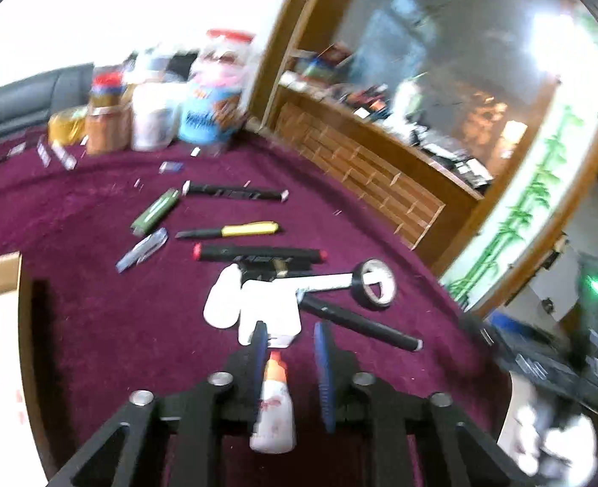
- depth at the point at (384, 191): 38.0 inches
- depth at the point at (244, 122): 23.9 inches
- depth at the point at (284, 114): 50.4 inches
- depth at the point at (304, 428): 6.3 inches
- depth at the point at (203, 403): 2.3 inches
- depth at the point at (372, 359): 9.1 inches
